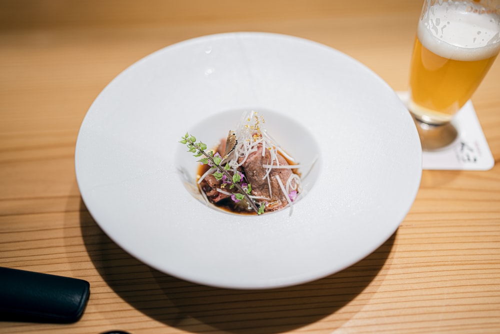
### Grasp planning: width of the food on plate (millimetres)?
101mm

### What's the end-to-end length of the green herb sprig (millimetres)?
81mm

### Quick one: is the green herb sprig under 30mm wide?
yes

